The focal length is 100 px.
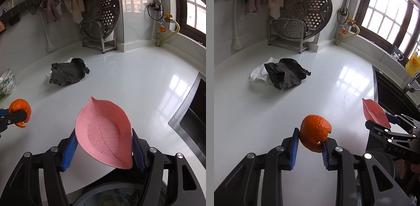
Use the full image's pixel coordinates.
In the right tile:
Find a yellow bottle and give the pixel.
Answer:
(414, 63)

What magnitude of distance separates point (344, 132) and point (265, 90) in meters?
0.236

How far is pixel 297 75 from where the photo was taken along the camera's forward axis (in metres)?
0.292

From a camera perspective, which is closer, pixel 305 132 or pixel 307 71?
pixel 305 132

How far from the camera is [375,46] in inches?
20.94

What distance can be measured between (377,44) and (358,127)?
767mm

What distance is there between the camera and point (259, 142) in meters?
0.160

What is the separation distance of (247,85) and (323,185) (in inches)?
12.93

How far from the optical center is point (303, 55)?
40.6 centimetres

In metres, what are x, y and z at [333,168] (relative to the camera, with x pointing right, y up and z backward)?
(0.014, -0.050, -0.063)

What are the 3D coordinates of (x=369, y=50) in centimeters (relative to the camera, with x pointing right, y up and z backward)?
(39.8, 39.0, -57.7)

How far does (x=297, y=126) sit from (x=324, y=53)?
0.421 meters

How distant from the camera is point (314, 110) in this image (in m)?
0.240

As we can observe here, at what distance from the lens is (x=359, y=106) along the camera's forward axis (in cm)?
29.0

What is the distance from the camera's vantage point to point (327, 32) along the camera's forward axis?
1.496ft

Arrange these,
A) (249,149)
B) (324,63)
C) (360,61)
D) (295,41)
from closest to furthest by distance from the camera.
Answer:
(249,149) → (324,63) → (295,41) → (360,61)

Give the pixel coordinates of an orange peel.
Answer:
(315,132)

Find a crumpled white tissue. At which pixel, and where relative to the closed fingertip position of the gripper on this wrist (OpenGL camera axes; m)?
(259, 73), offset (-0.178, 0.139, -0.142)

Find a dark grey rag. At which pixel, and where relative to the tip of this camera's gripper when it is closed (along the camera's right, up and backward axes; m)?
(285, 74), offset (-0.059, 0.104, -0.075)

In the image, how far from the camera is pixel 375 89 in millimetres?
386

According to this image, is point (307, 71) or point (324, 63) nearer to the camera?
point (307, 71)
